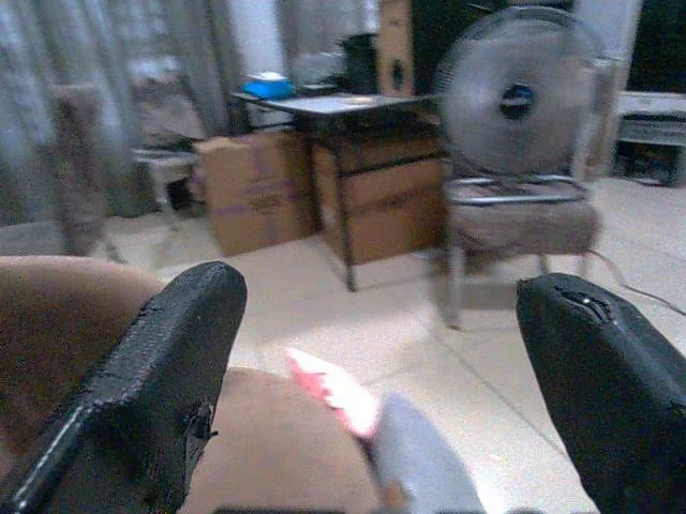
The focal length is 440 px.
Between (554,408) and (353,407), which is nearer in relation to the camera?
(554,408)

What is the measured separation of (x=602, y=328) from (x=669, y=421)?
1.5 cm

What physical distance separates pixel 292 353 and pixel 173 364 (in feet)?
2.91

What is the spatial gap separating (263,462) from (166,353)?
1.962ft

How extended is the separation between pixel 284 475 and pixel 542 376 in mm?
560

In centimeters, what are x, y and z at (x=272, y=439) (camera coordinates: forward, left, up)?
(63.6, 10.6, -26.7)

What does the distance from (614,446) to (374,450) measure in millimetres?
625

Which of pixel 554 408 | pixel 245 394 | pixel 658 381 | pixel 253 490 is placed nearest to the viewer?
pixel 658 381

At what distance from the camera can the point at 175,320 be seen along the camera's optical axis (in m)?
0.07

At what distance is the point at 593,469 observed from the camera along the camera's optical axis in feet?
0.25

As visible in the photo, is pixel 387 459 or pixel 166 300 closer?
pixel 166 300

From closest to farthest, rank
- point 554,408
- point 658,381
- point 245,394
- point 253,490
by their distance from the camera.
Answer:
point 658,381 → point 554,408 → point 253,490 → point 245,394

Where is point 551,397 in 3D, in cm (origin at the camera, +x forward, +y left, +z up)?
(9.3, -4.4, -3.0)

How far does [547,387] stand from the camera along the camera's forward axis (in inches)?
3.66

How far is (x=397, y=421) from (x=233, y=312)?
640mm

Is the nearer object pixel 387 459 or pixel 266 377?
pixel 387 459

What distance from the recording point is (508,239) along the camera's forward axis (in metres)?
1.24

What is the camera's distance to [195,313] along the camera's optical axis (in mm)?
75

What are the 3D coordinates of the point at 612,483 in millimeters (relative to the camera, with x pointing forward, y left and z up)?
(71, -43, -37)

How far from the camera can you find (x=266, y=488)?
552mm

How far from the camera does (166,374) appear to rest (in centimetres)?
6.4

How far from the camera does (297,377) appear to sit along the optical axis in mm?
871

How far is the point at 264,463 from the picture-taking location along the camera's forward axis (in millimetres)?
591
